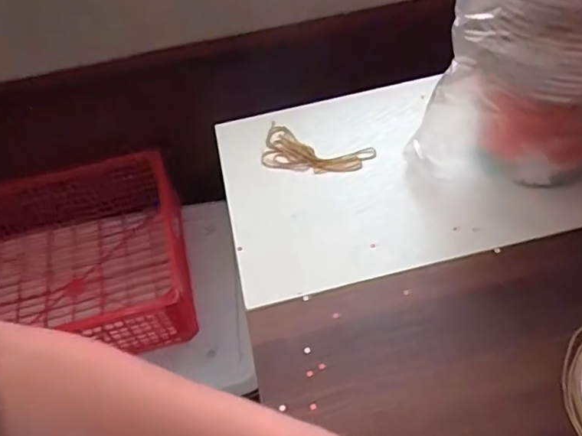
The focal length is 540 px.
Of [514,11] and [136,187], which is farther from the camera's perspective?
[136,187]

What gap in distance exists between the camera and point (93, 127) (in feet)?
3.350

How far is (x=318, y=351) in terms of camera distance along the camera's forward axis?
1.612 feet

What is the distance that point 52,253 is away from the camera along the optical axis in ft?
3.806

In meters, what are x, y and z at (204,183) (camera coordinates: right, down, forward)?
(-0.186, -0.075, 1.167)

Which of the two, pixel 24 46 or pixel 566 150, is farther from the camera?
pixel 24 46

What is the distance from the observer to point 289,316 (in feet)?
1.712

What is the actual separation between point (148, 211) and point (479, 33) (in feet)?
2.693

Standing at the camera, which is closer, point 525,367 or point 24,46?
point 525,367

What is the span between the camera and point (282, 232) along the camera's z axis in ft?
1.918

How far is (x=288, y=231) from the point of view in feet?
1.918

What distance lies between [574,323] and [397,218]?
0.201 m

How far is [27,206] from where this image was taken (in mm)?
1120

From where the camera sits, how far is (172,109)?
1017 mm

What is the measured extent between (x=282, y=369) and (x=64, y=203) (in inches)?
31.34

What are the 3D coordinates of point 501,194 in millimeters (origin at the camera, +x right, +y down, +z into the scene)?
(229, -25, 571)

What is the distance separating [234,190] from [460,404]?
341 millimetres

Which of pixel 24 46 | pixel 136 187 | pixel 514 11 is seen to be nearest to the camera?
pixel 514 11

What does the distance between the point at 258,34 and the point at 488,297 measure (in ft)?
2.142

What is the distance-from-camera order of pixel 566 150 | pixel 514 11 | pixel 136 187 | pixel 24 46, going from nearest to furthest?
pixel 514 11 → pixel 566 150 → pixel 24 46 → pixel 136 187

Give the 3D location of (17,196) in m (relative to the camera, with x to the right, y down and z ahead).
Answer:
(-0.546, -0.044, 1.106)

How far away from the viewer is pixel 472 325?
486mm

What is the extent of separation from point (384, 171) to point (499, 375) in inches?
10.46
